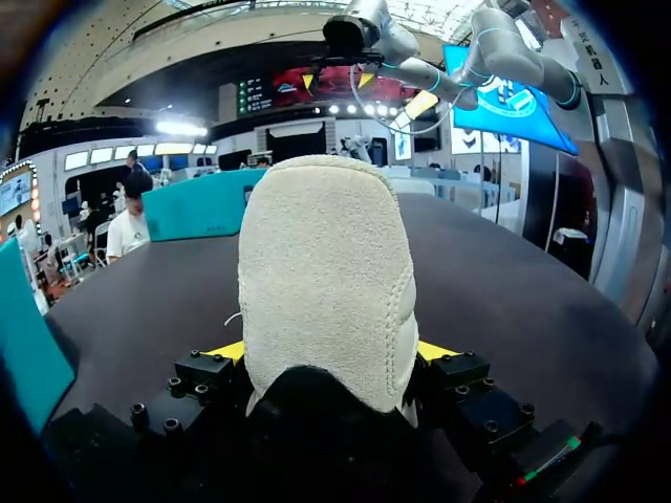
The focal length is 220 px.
How much distance lies between point (472, 153) and point (328, 274), point to point (millimetres)? 4608
How much distance lies between point (319, 217) and point (212, 100), point to point (millimetres)? 7600
How much distance lies between point (240, 136) and point (329, 320), point to point (millimetres)? 6892
